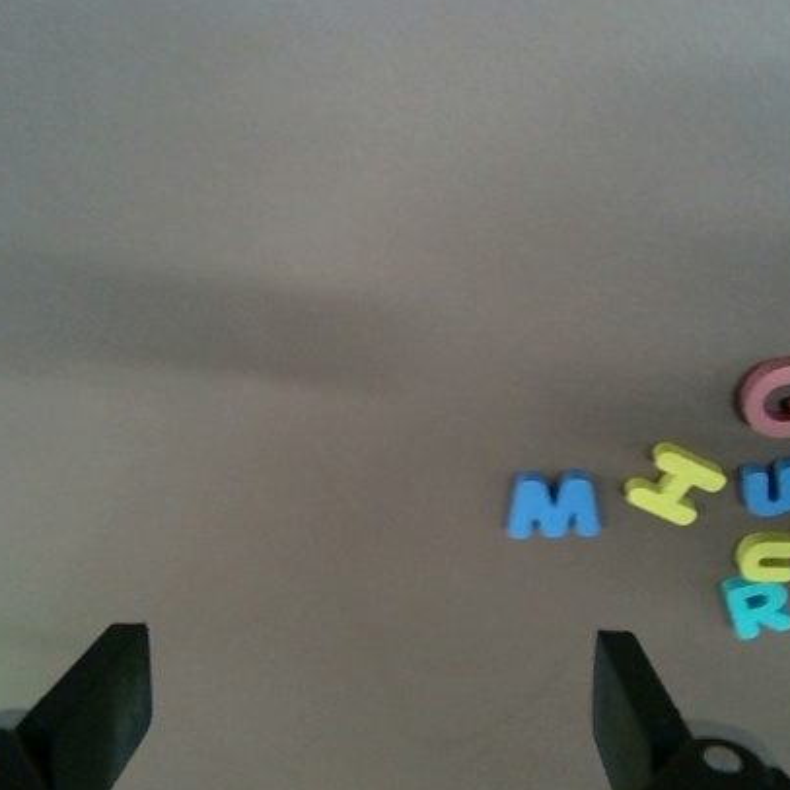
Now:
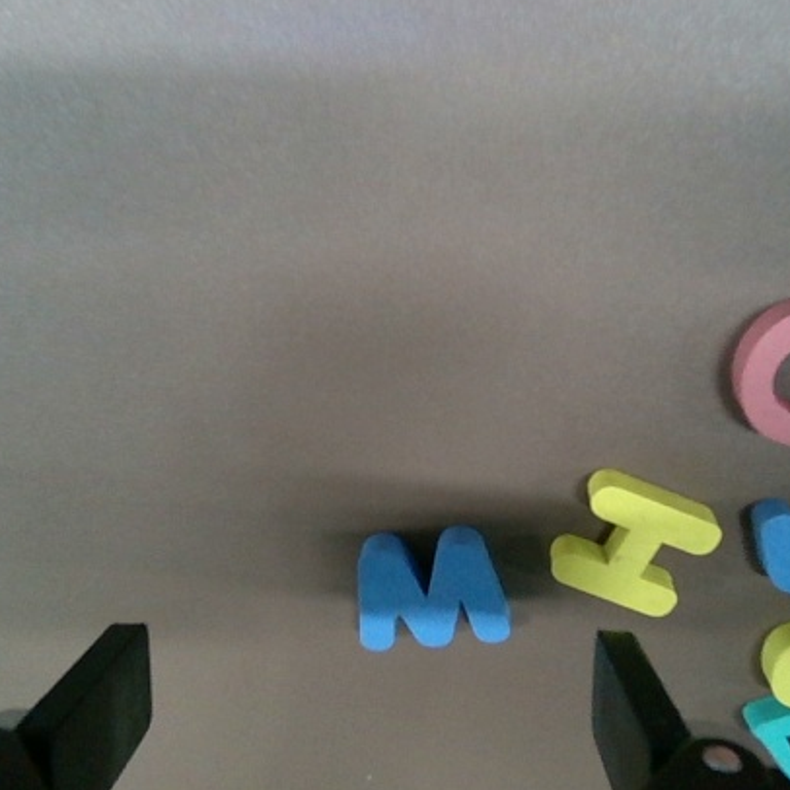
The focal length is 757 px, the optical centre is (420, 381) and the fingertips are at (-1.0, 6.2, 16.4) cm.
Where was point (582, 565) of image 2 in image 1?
[645, 494]
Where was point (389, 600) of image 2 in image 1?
[530, 511]
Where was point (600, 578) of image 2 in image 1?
[654, 502]
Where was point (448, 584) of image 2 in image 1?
[566, 503]
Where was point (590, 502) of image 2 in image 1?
[655, 460]
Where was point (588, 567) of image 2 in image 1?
[648, 495]
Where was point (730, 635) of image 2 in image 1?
[721, 538]
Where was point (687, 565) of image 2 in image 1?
[704, 497]
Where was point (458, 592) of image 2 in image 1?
[572, 507]
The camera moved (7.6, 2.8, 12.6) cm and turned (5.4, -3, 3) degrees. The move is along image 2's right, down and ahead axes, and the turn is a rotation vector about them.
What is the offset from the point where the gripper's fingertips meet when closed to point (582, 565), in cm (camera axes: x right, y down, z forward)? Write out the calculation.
Same point in image 1: (645, 494)
Lens distortion: small
With the camera's turn undone = (645, 494) rotated by (-5.4, 3, -3) degrees = (701, 557)
Parallax in x = 701 - 582 = 119 px
Pixels from centre = 701 - 420 = 281 px
Depth = (focal length * move right - pixels from centre * move ahead) / parallax = (757 * 7.6 - 281 * 12.6) / 119 = (5753.2 - 3540.6) / 119 = 2212.6 / 119 = 18.6 cm
Right of the camera = (x - centre x) * depth / focal length = (582 - 420) * 18.6 / 757 = 4.0 cm
Down from the camera = (y - centre y) * depth / focal length = (565 - 381) * 18.6 / 757 = 4.5 cm
Offset = (right, down, depth) - fingertips = (4.0, 4.5, 18.6) - (-1.0, 6.2, 16.4) = (5.0, -1.7, 2.2) cm
Between the fingers? no
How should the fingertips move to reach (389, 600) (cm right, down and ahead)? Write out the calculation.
Same point in image 1: (530, 511)
Lens distortion: small
With the camera's turn undone = (530, 511) rotated by (-5.4, 3, -3) degrees = (582, 580)
Parallax in x = 582 - 389 = 193 px
Pixels from centre = 582 - 420 = 162 px
Depth = (focal length * move right - pixels from centre * move ahead) / parallax = (757 * 7.6 - 162 * 12.6) / 193 = (5753.2 - 2041.2) / 193 = 3712 / 193 = 19.2 cm
Right of the camera = (x - centre x) * depth / focal length = (389 - 420) * 19.2 / 757 = -0.8 cm
Down from the camera = (y - centre y) * depth / focal length = (600 - 381) * 19.2 / 757 = 5.6 cm
Offset = (right, down, depth) - fingertips = (-0.8, 5.6, 19.2) - (-1.0, 6.2, 16.4) = (0.2, -0.6, 2.8) cm
Between the fingers? no
